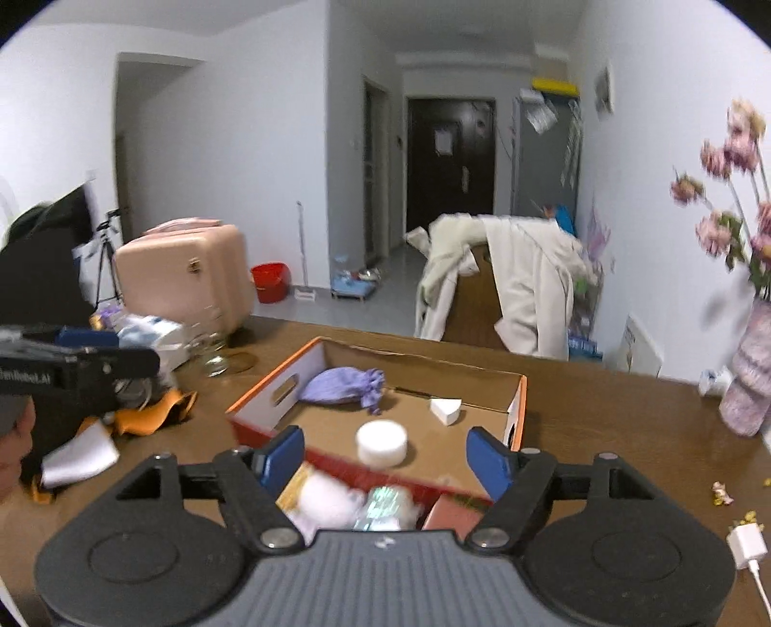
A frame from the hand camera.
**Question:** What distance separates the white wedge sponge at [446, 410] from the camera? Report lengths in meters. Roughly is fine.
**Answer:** 0.48

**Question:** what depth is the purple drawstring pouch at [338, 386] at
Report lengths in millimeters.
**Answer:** 508

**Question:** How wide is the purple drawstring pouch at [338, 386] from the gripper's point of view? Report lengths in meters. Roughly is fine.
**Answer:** 0.06

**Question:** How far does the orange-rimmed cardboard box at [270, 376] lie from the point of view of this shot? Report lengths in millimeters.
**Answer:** 470

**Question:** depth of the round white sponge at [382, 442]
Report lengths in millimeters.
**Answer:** 414

